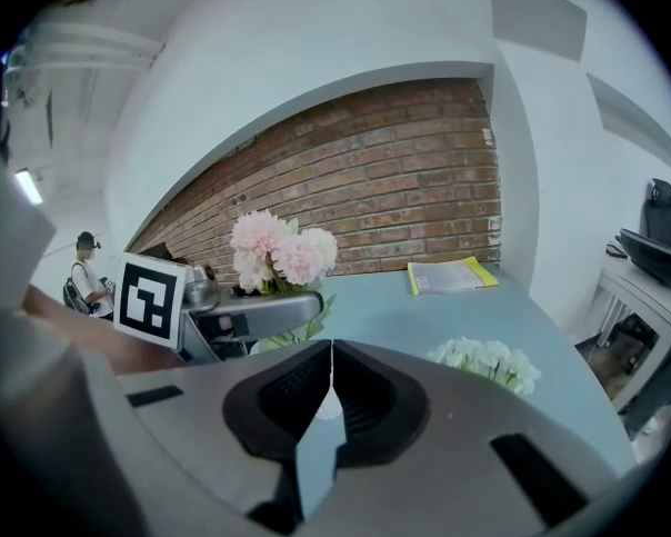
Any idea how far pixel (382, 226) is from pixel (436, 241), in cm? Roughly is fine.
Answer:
21 cm
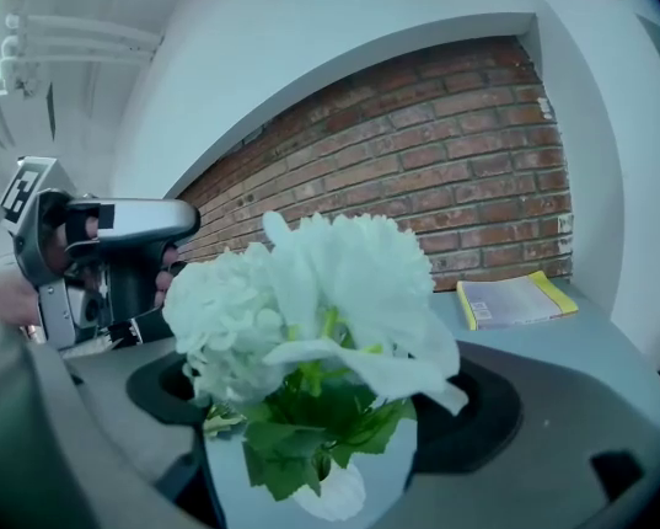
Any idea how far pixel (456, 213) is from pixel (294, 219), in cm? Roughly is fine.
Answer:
51 cm
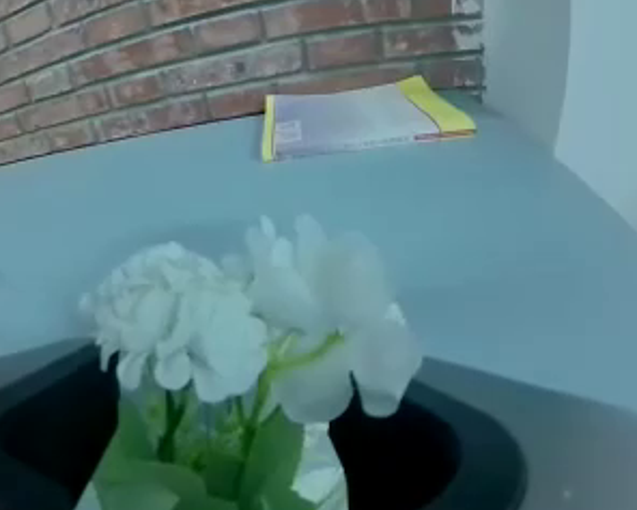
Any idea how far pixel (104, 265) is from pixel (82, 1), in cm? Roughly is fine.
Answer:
46 cm
